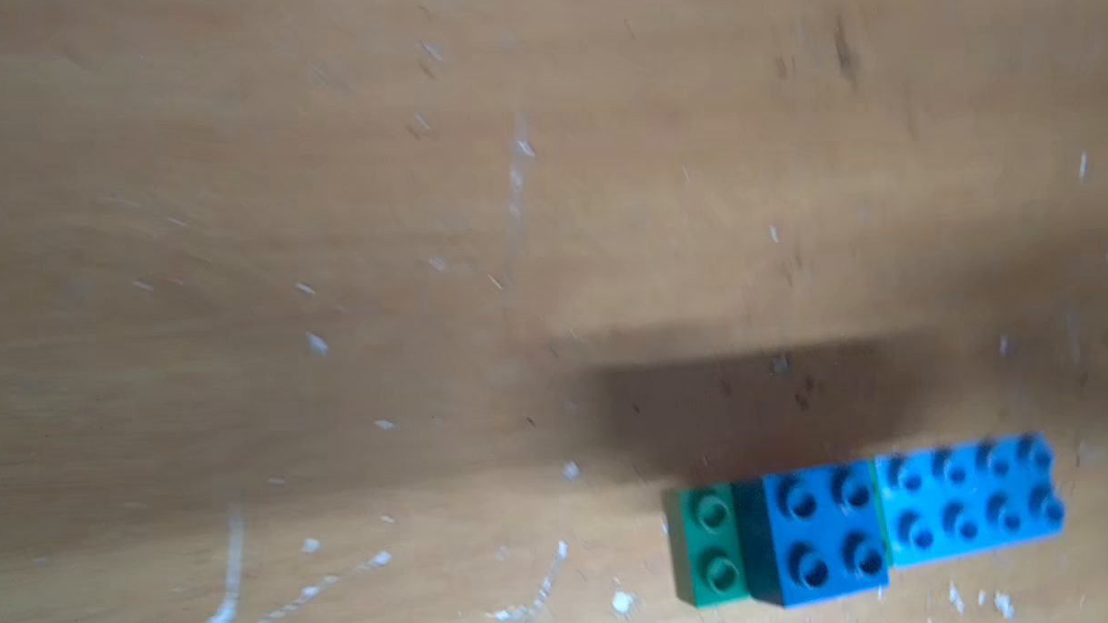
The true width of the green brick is 19 mm.
